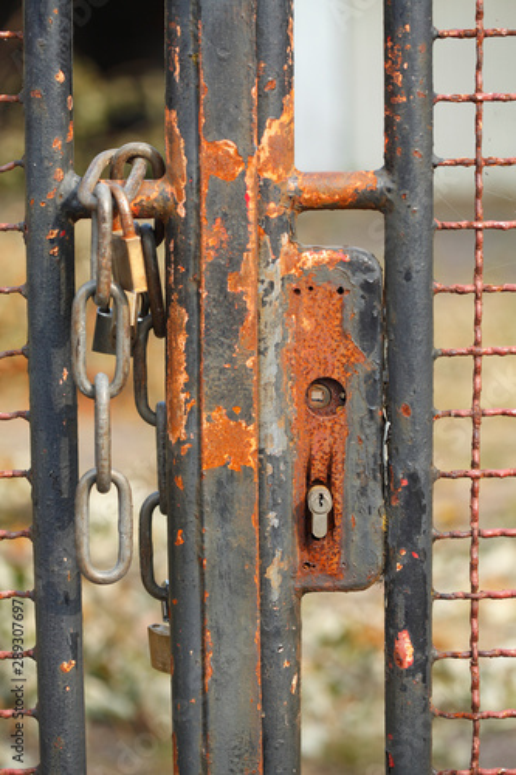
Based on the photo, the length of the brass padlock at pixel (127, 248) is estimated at 7 cm.
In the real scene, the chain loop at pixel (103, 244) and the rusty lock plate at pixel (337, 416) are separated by 19 cm, point to point.
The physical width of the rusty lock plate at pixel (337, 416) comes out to 6 cm.
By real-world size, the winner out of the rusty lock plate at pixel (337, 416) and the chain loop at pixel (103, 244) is the rusty lock plate.
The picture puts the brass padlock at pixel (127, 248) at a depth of 94 cm.
